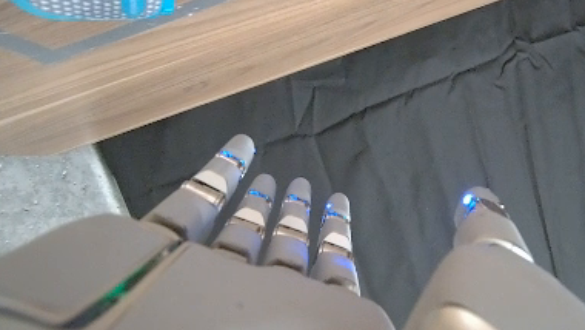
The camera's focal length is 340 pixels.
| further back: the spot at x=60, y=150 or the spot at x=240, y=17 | The spot at x=60, y=150. |
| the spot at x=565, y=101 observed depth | 58.0 centimeters. |
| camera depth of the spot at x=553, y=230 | 60.2 centimeters. |
